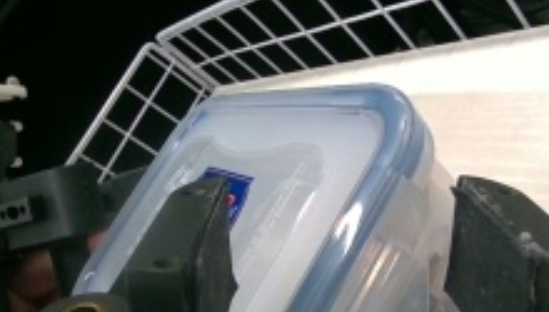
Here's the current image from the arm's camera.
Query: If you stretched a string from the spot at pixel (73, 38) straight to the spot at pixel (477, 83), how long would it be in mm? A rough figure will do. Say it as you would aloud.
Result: one thousand one hundred six millimetres
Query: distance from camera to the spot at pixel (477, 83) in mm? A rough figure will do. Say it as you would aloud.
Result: one hundred eighty-one millimetres
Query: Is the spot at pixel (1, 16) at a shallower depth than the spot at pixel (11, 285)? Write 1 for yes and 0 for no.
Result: 0
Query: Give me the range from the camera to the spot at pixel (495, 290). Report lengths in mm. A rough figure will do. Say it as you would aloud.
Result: eighty millimetres
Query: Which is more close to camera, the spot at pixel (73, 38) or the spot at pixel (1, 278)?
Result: the spot at pixel (1, 278)
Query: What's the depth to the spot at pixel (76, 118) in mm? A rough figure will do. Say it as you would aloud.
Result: one thousand one hundred seventy-seven millimetres
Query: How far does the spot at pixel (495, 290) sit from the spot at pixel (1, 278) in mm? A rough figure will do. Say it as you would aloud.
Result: two hundred twenty-five millimetres
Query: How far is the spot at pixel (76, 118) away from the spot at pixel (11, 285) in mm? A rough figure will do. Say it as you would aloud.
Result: nine hundred eighty-four millimetres
